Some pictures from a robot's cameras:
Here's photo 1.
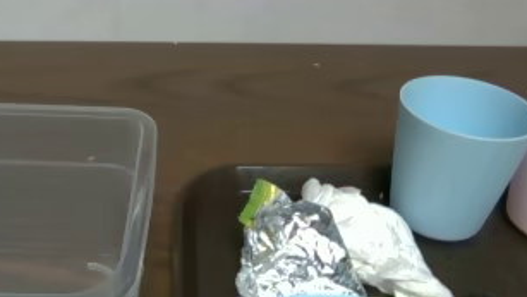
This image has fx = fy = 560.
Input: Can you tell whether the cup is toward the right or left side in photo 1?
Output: Right.
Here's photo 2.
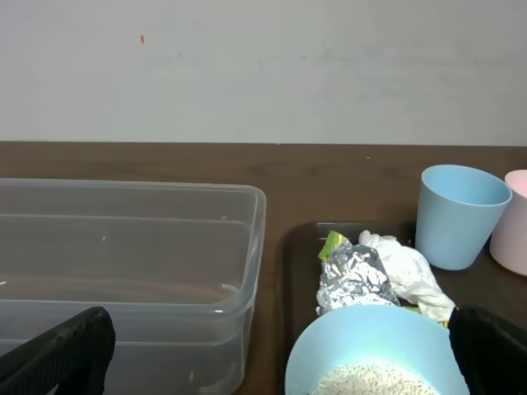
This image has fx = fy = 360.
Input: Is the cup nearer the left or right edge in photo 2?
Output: Right.
